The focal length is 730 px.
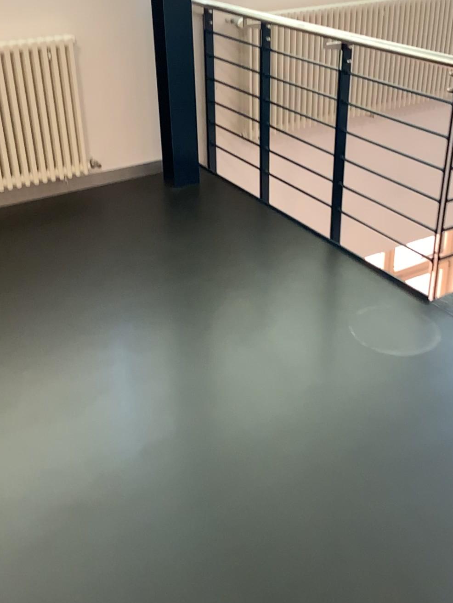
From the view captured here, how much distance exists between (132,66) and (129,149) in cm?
48

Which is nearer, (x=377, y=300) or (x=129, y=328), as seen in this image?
(x=129, y=328)

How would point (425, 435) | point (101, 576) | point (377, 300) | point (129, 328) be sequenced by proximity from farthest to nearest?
1. point (377, 300)
2. point (129, 328)
3. point (425, 435)
4. point (101, 576)

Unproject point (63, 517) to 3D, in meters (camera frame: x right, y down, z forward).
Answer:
(-0.44, 0.59, 2.07)

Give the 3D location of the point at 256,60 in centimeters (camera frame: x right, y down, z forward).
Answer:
(16, -125, 369)

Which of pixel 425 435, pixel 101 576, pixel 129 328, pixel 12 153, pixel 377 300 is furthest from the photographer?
pixel 12 153

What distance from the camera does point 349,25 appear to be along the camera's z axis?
14.9 ft

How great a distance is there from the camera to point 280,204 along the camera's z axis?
13.0 feet

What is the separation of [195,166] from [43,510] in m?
2.65

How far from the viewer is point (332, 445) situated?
227 centimetres

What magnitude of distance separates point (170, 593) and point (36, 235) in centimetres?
216

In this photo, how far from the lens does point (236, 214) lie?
3.79 meters

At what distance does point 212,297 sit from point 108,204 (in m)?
1.14

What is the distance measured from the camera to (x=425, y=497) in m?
2.09

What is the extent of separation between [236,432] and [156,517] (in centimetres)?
40

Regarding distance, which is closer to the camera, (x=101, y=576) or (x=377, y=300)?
(x=101, y=576)

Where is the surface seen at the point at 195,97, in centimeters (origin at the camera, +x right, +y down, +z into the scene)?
(-19, -122, 429)

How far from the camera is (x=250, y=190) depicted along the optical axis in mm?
4085

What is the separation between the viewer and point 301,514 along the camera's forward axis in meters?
2.04

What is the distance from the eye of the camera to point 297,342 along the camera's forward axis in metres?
2.77

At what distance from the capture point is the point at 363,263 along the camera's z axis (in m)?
3.35

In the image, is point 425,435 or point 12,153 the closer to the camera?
point 425,435

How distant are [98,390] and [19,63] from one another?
1932mm
